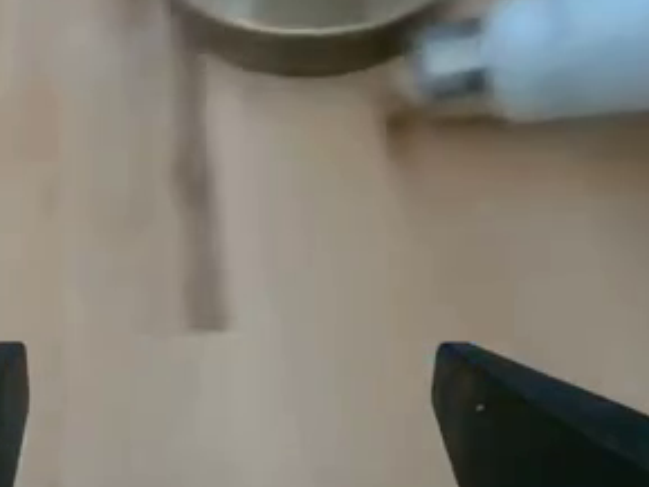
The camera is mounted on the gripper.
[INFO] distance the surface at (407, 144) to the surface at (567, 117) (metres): 0.04
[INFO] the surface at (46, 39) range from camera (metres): 0.22
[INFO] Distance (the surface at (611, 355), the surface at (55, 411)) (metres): 0.13
